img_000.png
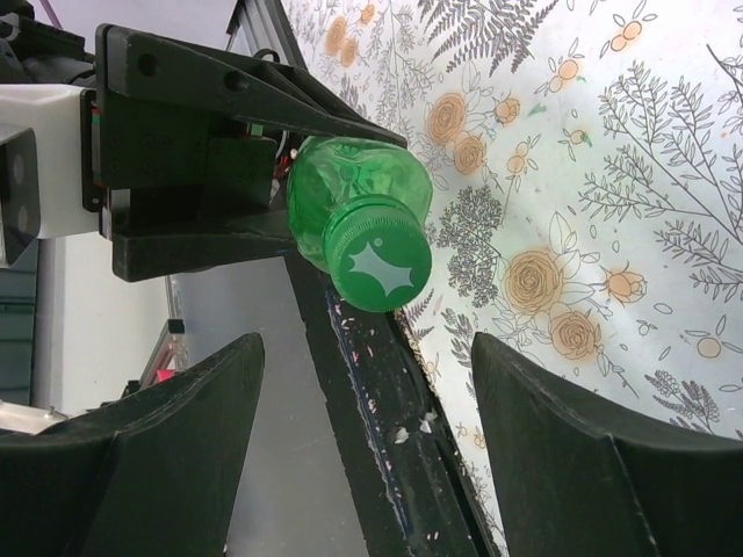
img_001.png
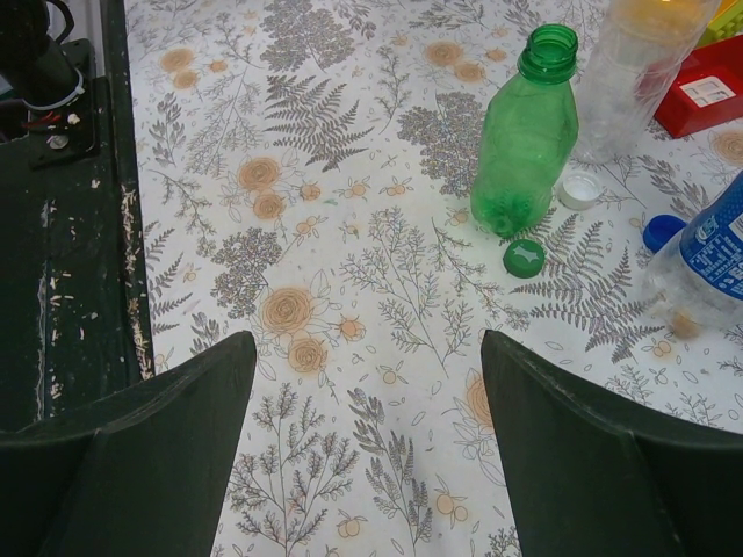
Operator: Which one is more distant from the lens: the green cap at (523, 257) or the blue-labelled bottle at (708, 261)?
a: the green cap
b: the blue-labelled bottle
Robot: a
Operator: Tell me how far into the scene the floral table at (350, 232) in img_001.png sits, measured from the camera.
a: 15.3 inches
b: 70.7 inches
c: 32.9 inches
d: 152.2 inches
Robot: a
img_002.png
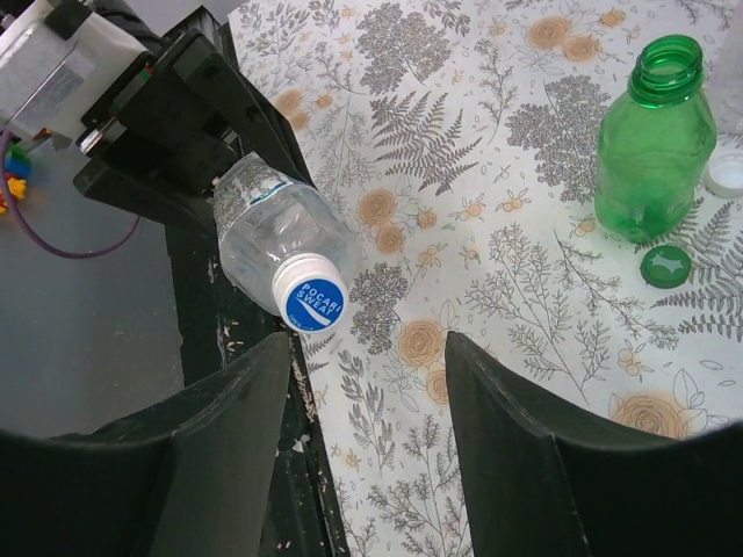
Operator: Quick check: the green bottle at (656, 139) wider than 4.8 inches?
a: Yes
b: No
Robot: b
